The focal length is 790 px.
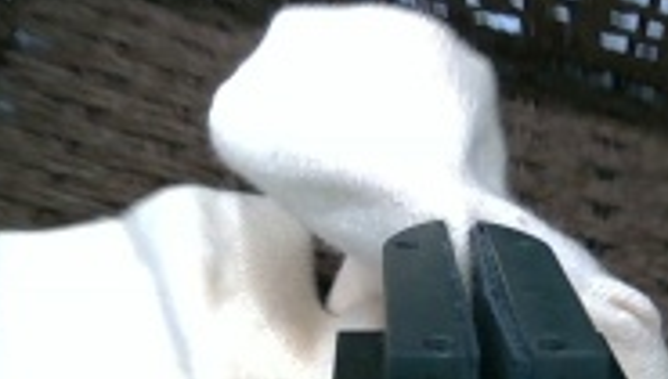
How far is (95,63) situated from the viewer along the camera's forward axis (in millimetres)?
245

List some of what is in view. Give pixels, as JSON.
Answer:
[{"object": "pale sock", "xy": [352, 113]}]

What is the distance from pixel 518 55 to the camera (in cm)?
23.9

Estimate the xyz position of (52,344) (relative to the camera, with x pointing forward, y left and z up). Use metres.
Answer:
(0.201, 0.070, -0.039)

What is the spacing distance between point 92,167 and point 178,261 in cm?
5.7

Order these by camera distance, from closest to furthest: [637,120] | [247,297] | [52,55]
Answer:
[247,297] → [637,120] → [52,55]

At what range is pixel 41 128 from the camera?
237 mm

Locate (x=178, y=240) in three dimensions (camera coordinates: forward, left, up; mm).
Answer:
(193, 37, -13)

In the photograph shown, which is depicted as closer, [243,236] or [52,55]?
[243,236]

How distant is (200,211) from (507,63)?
0.345 ft

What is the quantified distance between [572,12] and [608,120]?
33mm

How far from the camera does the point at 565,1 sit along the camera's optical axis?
0.217 metres

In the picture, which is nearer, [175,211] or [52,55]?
[175,211]

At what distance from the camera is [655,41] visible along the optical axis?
0.218 metres

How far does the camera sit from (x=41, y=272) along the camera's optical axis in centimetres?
20.9

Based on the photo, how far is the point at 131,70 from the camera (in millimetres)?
244

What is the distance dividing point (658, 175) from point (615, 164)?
13 mm

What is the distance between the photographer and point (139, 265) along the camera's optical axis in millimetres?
203
